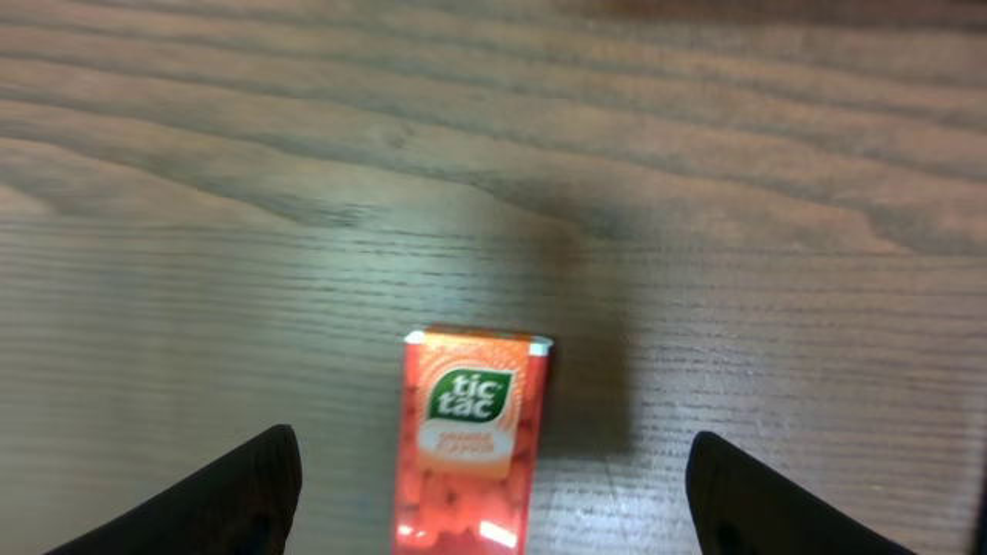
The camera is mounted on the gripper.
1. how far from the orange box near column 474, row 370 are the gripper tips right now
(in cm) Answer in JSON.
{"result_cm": 3.9}
